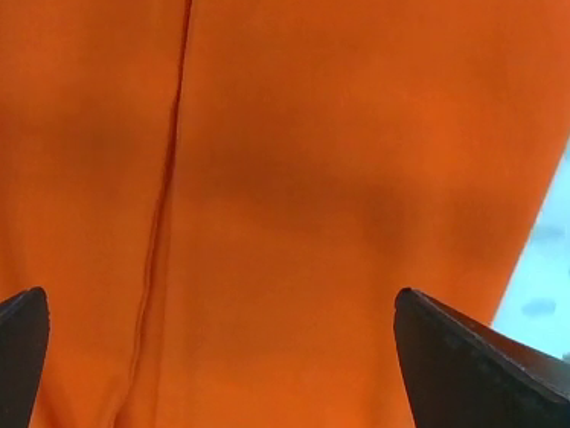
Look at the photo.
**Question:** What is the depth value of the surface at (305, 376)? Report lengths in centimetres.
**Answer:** It's 23.2 centimetres away.

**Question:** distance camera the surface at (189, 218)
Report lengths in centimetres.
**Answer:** It's 20.9 centimetres away.

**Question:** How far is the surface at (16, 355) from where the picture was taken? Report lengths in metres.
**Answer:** The depth is 0.120 metres.

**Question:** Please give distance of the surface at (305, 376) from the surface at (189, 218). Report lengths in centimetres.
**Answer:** About 7.8 centimetres.

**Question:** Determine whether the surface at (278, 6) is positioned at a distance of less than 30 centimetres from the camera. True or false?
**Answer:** true

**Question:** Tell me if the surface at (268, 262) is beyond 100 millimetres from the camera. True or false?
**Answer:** true

